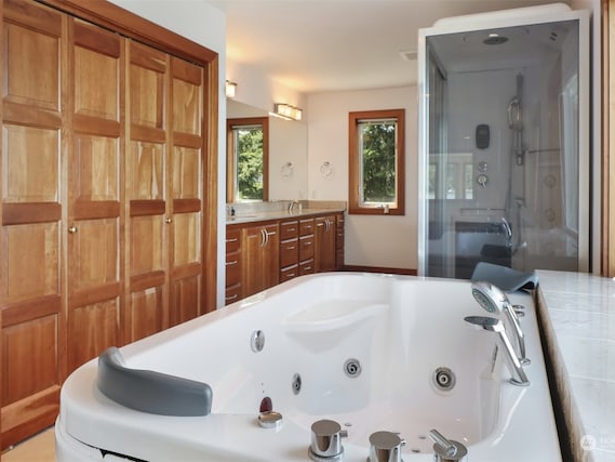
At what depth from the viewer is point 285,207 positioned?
235 inches

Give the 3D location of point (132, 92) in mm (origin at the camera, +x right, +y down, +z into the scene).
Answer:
(-942, -745, 2791)

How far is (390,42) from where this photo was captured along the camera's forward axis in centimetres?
419

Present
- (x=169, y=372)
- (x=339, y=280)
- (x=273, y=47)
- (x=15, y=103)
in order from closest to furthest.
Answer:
(x=169, y=372)
(x=15, y=103)
(x=339, y=280)
(x=273, y=47)

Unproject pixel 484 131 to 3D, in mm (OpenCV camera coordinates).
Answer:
(1048, -588, 3035)

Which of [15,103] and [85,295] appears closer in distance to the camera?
[15,103]

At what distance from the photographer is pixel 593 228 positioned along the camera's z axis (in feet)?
8.63

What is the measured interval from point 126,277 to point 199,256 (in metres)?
0.68

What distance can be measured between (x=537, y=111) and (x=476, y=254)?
0.89m

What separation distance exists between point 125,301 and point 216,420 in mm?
1995

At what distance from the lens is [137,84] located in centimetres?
284

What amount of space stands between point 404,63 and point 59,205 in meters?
3.51

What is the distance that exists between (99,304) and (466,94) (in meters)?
2.36

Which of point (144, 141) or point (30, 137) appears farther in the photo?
point (144, 141)

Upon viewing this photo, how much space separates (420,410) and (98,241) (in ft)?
5.70

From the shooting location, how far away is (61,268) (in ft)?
7.81

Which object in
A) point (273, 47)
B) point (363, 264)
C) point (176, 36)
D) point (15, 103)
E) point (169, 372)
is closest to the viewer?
point (169, 372)

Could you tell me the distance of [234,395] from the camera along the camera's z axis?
166 centimetres

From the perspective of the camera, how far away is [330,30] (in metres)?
3.89

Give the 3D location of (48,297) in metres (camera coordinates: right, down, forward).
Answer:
(-1.15, 0.29, 2.31)

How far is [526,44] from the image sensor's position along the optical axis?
2.90 meters

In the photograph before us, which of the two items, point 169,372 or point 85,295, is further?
point 85,295

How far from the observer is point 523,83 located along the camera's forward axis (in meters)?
2.94
